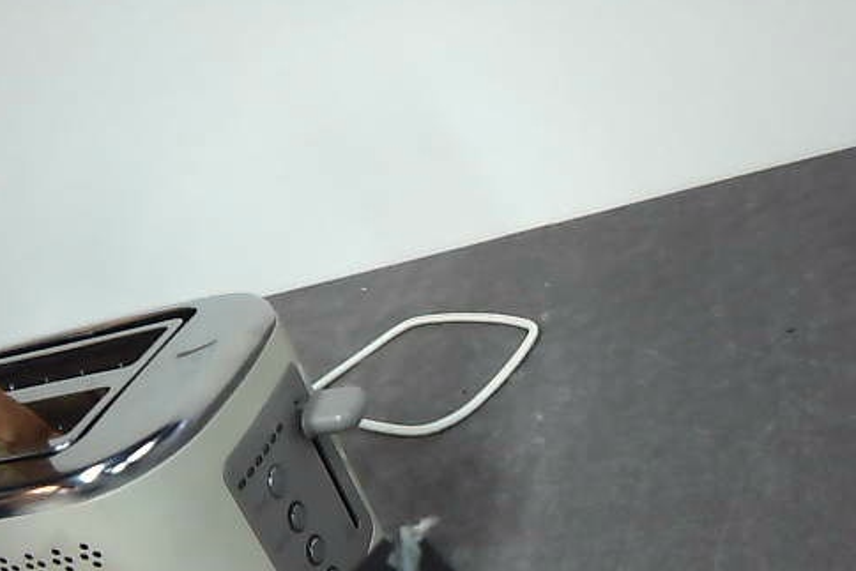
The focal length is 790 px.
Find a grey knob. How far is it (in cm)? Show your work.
Pixel: (335, 409)
Edge pixels: (301, 417), (364, 402)
Size in the image = sqrt((364 - 301)^2 + (417 - 402)^2) = 65 px
Actual size ≈ 3.0 cm
Depth = focal length * actual size / size in the image = 790 * 3.0 / 65 = 36.5 cm
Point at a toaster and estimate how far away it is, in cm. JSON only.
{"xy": [138, 559], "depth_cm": 30.5}
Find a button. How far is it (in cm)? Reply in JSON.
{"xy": [315, 550], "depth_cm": 36.4}
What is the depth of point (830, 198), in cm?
64.3
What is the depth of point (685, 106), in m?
0.714
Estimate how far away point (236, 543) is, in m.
0.323
